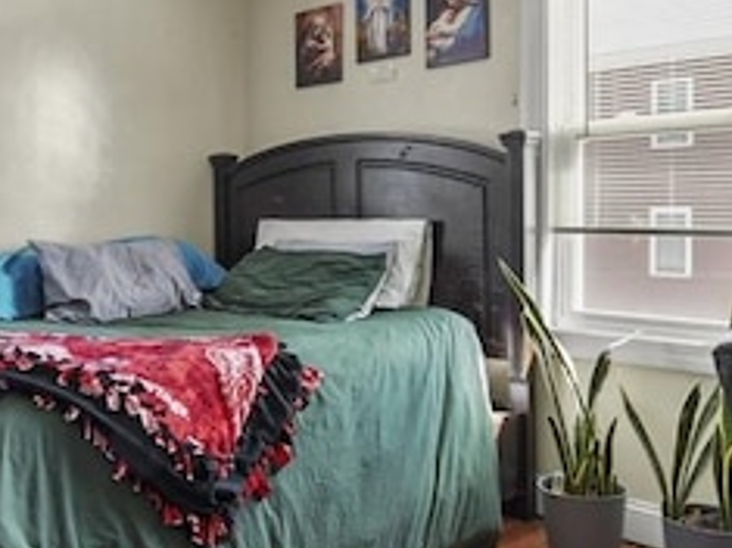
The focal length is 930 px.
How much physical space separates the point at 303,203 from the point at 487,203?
2.94 feet

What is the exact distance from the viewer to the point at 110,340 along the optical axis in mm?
2508

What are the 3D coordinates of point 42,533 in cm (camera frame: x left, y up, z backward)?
(67, -53, -185)

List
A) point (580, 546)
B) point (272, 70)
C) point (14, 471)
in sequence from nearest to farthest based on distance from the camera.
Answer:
point (14, 471)
point (580, 546)
point (272, 70)

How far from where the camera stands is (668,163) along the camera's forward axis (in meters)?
3.35

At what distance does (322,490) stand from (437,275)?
136 cm

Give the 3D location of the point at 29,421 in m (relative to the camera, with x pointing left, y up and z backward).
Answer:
(0.71, -0.31, -1.87)

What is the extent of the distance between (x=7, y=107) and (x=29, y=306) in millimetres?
914

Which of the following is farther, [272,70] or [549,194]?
[272,70]

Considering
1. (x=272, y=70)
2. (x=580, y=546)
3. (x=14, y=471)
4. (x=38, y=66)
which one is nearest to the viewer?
(x=14, y=471)

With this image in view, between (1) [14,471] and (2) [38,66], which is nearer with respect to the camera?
(1) [14,471]

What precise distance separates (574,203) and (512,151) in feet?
0.95

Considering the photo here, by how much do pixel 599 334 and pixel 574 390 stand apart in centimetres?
39

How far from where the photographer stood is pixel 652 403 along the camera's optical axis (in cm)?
336

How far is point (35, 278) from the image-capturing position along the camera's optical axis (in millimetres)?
3313

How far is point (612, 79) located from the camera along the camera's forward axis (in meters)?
3.44

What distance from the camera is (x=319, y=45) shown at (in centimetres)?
419

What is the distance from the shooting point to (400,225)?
3.69 m

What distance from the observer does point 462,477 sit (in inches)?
121

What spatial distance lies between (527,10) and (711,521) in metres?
1.80

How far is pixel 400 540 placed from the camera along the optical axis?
2820mm

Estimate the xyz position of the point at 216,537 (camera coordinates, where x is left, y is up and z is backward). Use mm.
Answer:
(355, -605, -2158)

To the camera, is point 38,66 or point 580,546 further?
point 38,66
